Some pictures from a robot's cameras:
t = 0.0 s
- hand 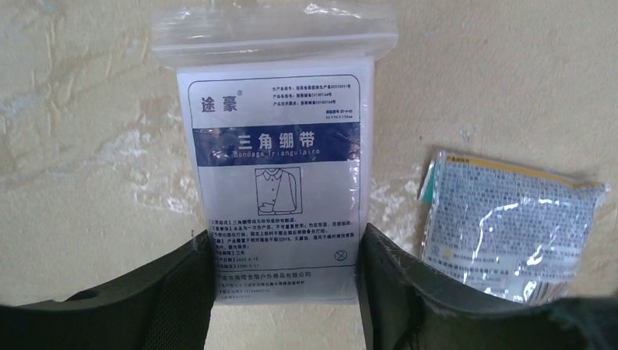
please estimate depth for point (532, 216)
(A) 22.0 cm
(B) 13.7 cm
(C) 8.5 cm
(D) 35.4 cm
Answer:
(B) 13.7 cm
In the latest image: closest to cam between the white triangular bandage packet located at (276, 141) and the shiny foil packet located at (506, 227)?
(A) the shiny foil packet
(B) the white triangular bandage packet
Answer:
(B) the white triangular bandage packet
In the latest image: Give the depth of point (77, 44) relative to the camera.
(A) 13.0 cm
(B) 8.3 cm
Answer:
(A) 13.0 cm
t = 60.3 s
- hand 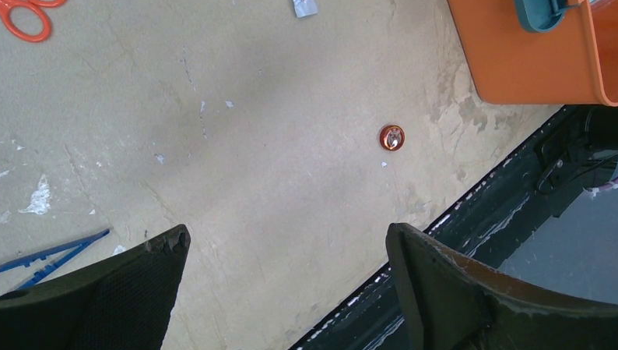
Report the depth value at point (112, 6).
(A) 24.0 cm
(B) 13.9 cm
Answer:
(A) 24.0 cm
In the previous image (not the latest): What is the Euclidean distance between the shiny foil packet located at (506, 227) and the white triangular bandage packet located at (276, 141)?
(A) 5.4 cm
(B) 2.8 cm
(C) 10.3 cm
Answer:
(C) 10.3 cm
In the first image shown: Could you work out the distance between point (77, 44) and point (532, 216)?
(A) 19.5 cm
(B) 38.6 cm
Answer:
(A) 19.5 cm
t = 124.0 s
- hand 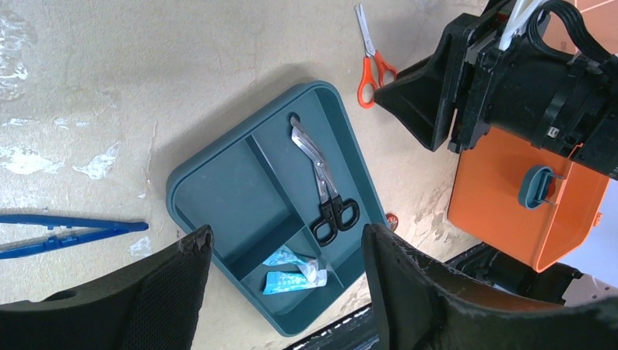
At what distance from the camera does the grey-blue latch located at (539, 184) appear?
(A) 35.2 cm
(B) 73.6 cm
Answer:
(A) 35.2 cm
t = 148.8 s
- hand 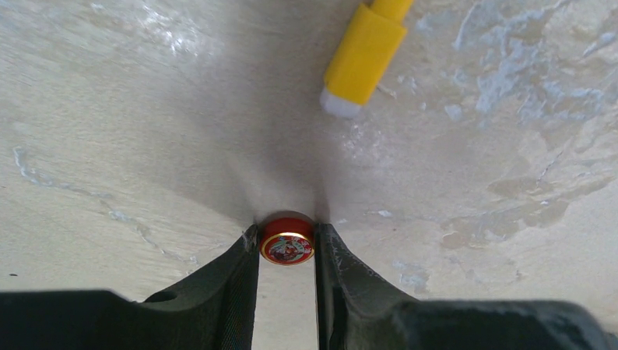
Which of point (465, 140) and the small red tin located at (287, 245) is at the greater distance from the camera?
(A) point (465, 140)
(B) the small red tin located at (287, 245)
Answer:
(B) the small red tin located at (287, 245)
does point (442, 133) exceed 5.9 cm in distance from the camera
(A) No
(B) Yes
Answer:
(B) Yes
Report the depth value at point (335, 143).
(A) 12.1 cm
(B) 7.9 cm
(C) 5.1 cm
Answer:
(A) 12.1 cm
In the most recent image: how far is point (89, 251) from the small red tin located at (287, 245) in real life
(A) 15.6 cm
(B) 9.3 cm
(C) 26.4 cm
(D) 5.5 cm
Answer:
(B) 9.3 cm
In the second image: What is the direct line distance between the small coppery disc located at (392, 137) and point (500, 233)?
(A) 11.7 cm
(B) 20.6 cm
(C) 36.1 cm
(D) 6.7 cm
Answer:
(B) 20.6 cm
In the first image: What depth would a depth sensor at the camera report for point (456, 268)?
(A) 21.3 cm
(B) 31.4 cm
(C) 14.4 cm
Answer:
(C) 14.4 cm
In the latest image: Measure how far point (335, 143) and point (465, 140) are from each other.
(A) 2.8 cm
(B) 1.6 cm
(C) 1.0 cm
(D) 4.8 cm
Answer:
(D) 4.8 cm
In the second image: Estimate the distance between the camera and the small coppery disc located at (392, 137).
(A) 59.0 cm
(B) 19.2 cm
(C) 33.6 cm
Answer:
(C) 33.6 cm
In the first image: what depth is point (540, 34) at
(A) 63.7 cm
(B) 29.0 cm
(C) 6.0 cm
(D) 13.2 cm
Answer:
(D) 13.2 cm
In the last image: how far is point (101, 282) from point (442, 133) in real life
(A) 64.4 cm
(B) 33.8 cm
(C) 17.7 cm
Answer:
(C) 17.7 cm
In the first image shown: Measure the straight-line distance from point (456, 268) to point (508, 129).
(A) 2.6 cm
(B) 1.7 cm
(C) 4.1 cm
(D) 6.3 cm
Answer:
(D) 6.3 cm
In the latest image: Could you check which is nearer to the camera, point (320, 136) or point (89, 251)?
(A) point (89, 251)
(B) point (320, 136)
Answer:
(B) point (320, 136)
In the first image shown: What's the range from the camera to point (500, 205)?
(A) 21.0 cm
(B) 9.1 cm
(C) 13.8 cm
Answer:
(C) 13.8 cm
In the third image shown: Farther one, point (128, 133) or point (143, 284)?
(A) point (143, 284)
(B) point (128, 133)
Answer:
(B) point (128, 133)
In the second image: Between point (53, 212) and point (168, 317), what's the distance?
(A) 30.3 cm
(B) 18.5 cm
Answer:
(B) 18.5 cm
